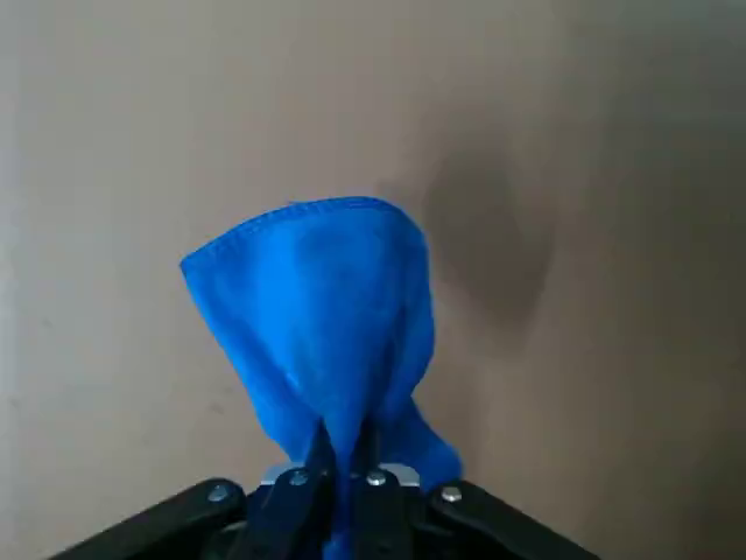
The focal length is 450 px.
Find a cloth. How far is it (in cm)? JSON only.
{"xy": [311, 294], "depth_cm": 15.3}
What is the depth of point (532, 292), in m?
0.359
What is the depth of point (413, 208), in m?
0.321
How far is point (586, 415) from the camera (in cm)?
39.9
